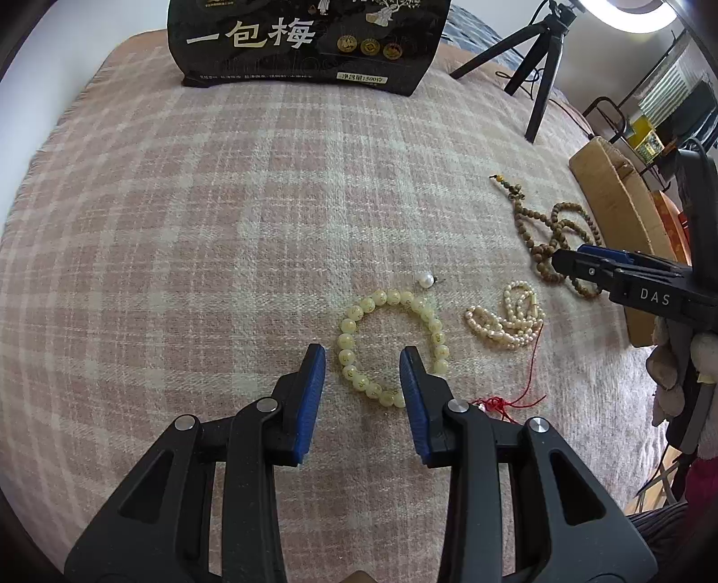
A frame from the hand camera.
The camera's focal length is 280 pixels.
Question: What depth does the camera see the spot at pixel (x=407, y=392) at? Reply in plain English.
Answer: Around 9.4 centimetres.

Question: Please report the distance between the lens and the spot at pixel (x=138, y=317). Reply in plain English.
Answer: Around 10.9 centimetres.

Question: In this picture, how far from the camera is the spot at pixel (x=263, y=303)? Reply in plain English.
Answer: 12.9 centimetres.

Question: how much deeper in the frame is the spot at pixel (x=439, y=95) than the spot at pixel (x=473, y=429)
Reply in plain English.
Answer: Around 17.6 centimetres, I think.

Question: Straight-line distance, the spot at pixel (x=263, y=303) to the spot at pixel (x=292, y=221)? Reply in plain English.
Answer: I get 4.9 centimetres.

